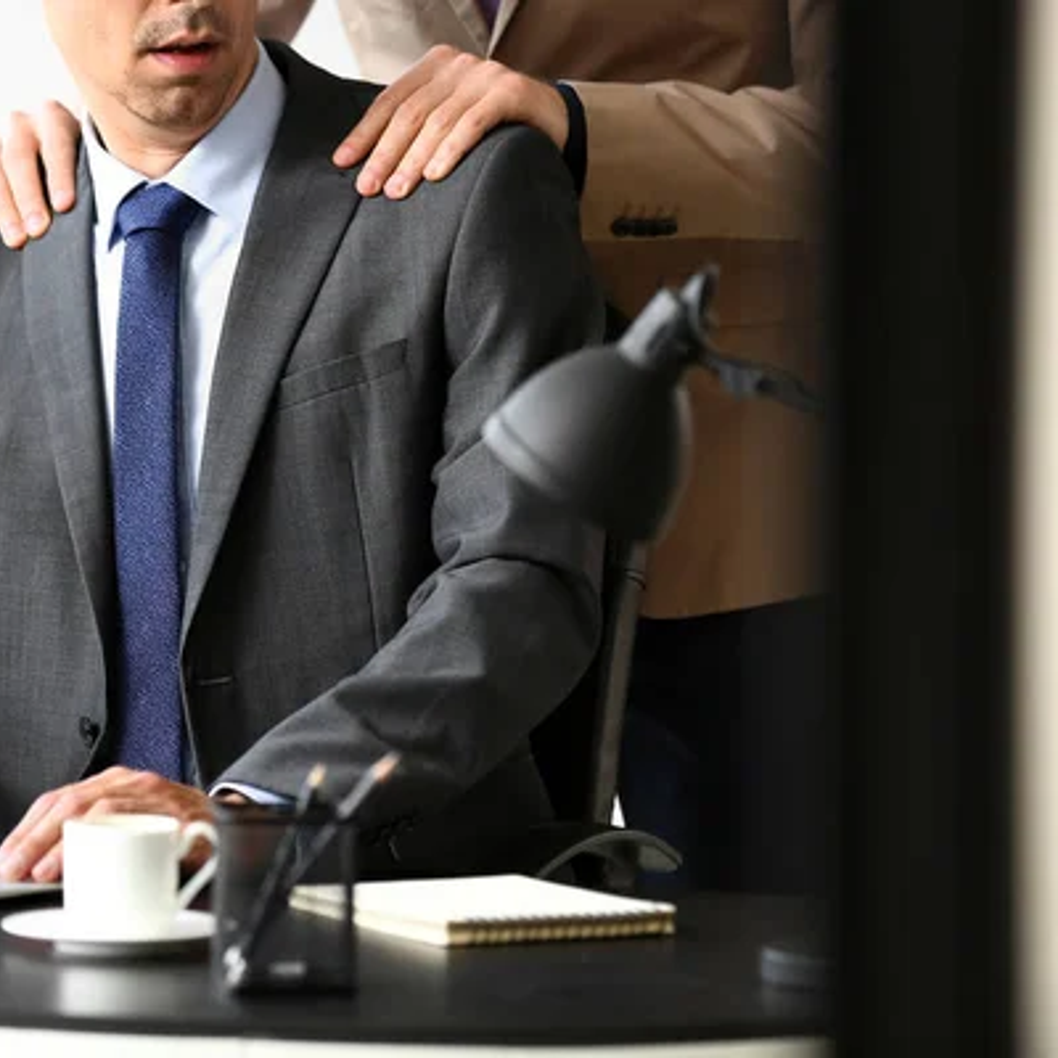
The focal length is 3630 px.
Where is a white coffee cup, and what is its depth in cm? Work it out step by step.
Location: (130, 871)
Opposite edges: (64, 892), (215, 842)
Span in pixels = √((215 − 64)² + (892 − 842)²) = 159 px
Physical span ≈ 9.8 cm
Distance = focal length × physical span ÷ span in pixels = 3630 × 9.8 ÷ 159 = 223.7 cm
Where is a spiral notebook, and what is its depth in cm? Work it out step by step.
Location: (490, 911)
Opposite edges: (292, 903), (673, 919)
Span in pixels = √((673 − 292)² + (919 − 903)²) = 381 px
Physical span ≈ 23.9 cm
Distance = focal length × physical span ÷ span in pixels = 3630 × 23.9 ÷ 381 = 227.7 cm
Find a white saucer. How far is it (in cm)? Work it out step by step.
Location: (104, 942)
Opposite edges: (1, 927), (207, 937)
Span in pixels = √((207 − 1)² + (937 − 927)²) = 206 px
Physical span ≈ 12.7 cm
Distance = focal length × physical span ÷ span in pixels = 3630 × 12.7 ÷ 206 = 223.8 cm
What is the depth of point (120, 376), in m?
2.99
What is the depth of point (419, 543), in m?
2.94
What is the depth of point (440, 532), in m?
2.90
